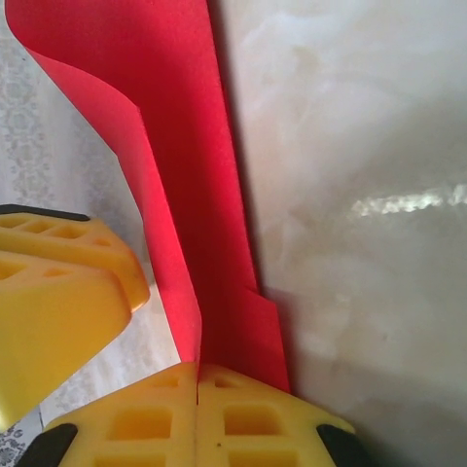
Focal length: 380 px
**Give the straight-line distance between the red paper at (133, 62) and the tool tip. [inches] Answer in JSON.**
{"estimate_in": 3.3}

